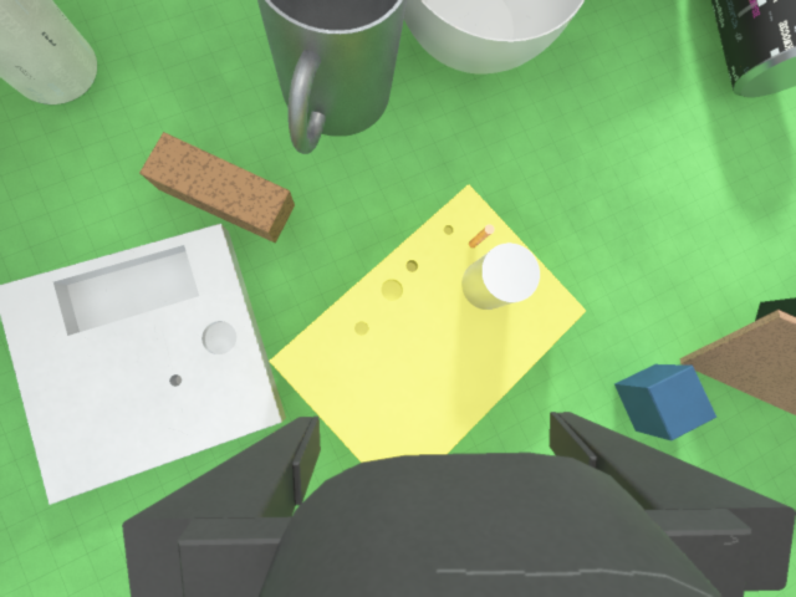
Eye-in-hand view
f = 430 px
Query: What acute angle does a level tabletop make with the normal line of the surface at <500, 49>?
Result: 2°
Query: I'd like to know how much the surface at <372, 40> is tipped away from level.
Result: 90°
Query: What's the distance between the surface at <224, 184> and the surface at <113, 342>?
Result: 4 inches
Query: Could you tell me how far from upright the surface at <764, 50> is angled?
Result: 19°
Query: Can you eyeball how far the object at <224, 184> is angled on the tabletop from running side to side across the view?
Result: 24°
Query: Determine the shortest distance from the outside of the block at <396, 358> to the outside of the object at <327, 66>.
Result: 3 inches
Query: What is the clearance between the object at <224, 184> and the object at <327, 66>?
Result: 1 inch
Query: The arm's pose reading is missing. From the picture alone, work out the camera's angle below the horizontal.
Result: 80°
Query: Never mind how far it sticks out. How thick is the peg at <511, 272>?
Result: 1 inch
